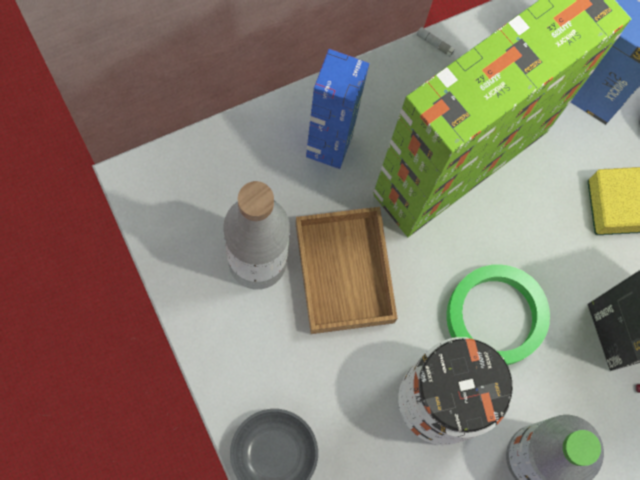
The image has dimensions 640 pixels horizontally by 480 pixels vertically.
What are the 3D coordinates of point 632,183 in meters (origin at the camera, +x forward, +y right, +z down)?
(1.128, 0.321, -0.058)

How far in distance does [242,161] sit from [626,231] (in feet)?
1.336

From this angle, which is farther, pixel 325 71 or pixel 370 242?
pixel 370 242

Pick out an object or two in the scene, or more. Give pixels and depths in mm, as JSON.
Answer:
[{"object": "bottle", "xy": [256, 237], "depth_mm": 958}, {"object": "box", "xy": [491, 105], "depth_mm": 881}]

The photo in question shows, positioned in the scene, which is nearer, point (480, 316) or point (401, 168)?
point (401, 168)

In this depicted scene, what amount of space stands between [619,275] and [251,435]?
415 mm

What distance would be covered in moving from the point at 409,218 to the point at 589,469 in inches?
11.63

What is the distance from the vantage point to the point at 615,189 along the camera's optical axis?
3.693 feet

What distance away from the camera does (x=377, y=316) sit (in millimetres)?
1117

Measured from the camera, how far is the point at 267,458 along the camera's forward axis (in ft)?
3.532

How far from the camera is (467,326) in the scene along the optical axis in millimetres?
1122

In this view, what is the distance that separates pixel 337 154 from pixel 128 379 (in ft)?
3.441

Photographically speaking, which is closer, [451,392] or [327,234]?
[451,392]

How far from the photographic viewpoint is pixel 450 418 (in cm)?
96.0

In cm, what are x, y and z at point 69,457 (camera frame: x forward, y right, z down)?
(199.2, -45.5, 39.5)

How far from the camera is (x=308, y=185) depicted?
115.0cm

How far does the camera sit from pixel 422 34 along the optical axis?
46.77 inches

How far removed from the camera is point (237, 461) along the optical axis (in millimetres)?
1065
